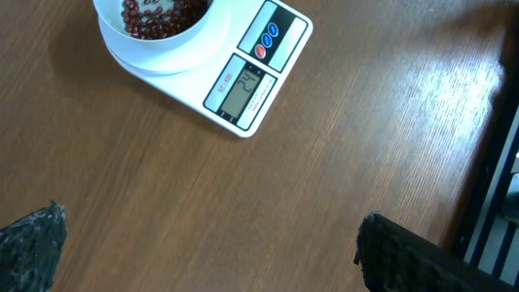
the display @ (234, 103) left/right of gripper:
right
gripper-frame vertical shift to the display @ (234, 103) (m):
down 0.06
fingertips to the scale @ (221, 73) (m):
0.26
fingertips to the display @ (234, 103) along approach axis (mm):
236
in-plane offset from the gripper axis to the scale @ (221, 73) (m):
right 0.01, down 0.04
